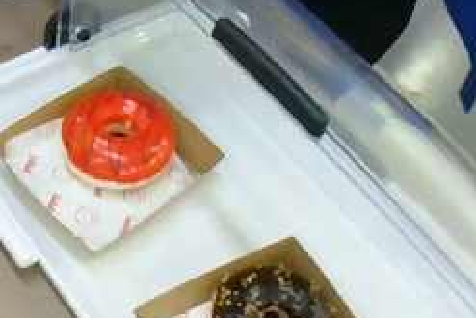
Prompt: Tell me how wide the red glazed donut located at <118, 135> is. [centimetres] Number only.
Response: 8.9

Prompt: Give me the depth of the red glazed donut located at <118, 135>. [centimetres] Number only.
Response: 55.4

